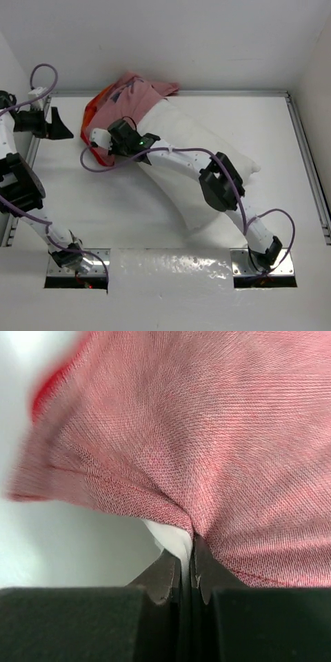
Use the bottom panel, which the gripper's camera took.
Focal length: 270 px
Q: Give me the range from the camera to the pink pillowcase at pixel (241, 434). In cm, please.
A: 16.8 cm.
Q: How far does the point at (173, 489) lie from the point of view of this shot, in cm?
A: That's 14.2 cm.
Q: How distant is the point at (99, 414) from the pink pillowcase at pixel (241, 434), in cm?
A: About 8.6 cm apart.
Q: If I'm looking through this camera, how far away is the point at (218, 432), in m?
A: Roughly 0.160 m.
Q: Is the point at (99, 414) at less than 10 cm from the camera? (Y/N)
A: N.
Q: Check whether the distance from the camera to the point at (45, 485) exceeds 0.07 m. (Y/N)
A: Y.
